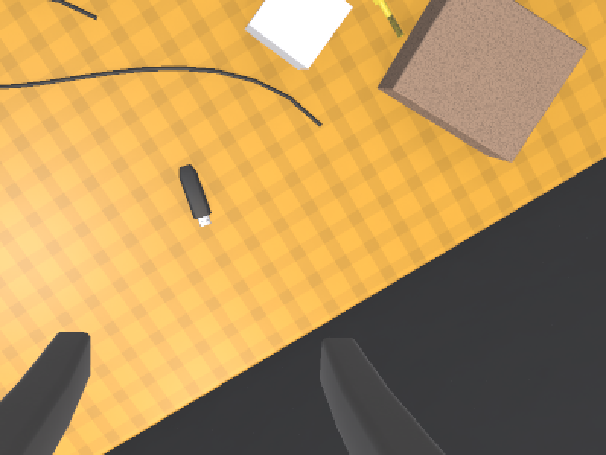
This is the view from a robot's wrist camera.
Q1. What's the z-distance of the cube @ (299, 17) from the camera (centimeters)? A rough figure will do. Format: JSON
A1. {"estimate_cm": 40}

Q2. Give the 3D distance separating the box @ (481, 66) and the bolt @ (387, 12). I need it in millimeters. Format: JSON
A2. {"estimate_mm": 73}

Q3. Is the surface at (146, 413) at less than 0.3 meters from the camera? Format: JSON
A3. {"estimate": false}

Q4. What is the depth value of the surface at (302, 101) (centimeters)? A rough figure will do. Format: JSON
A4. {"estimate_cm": 45}

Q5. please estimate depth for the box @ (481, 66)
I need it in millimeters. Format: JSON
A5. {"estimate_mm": 426}

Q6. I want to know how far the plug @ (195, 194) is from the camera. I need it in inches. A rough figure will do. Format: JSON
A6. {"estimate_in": 18}

